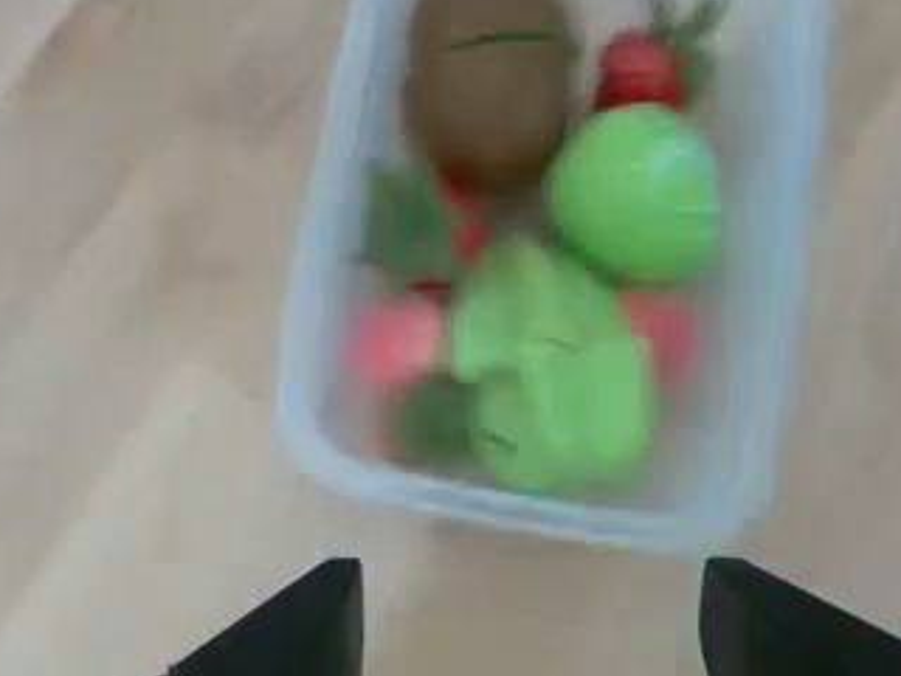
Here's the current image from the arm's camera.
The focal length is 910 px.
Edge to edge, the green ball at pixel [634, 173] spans 0.043 metres.
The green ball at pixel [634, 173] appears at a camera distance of 0.231 metres.
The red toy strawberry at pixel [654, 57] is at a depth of 0.252 metres.
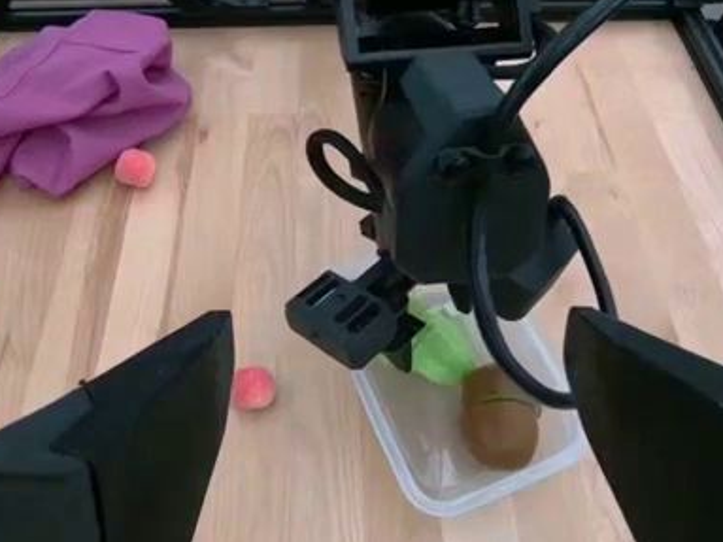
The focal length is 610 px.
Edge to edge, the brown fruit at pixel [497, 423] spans 0.044 metres.
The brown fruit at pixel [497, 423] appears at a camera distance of 0.372 metres.
